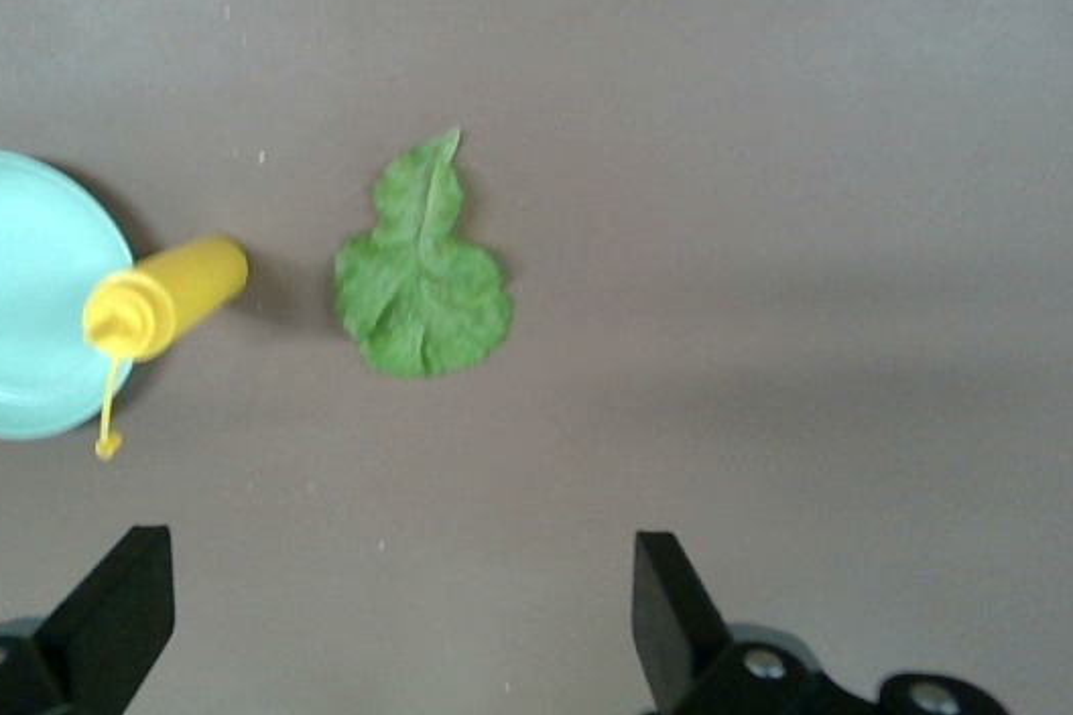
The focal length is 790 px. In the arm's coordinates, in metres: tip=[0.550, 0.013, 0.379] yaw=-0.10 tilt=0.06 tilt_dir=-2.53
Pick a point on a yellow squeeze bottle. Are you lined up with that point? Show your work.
Yellow squeeze bottle: at (153, 301)
Where the gripper would land: (467, 267)
Offset right in the image ≈ -0.155 m
Offset up in the image ≈ 0.006 m (as if seen from straight overhead; perspective puts the point's pixel below the landing spot)
Image right, in the arm's axes = (cos(yaw), sin(yaw)) = (cos(-0.10), sin(-0.10)) = (0.995, -0.100)
Image up, in the arm's axes = (-sin(yaw), cos(yaw)) = (0.100, 0.995)
Move = offset right * image right + offset up * image up = -0.155 * (0.995, -0.100) + 0.006 * (0.100, 0.995) = (-0.154, 0.021) m
New position = tip + move = (0.550, 0.013) + (-0.154, 0.021) = (0.396, 0.034) m
Distance to move = sqrt((-0.154)^2 + 0.021^2) = 0.155 m
Lined up (within 0.02 m)? 0.155 >= 0.02, so no
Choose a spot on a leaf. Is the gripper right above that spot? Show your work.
Leaf: at (423, 305)
Where the gripper would land: (467, 267)
Offset right in the image ≈ -0.029 m
Offset up in the image ≈ -0.027 m
Image right, in the arm's axes = (cos(yaw), sin(yaw)) = (cos(-0.10), sin(-0.10)) = (0.995, -0.100)
Image up, in the arm's axes = (-sin(yaw), cos(yaw)) = (0.100, 0.995)
Move = offset right * image right + offset up * image up = -0.029 * (0.995, -0.100) + (-0.027) * (0.100, 0.995) = (-0.032, -0.024) m
New position = tip + move = (0.550, 0.013) + (-0.032, -0.024) = (0.518, -0.011) m
Distance to move = sqrt((-0.032)^2 + (-0.024)^2) = 0.040 m
Lined up (within 0.02 m)? 0.040 >= 0.02, so no
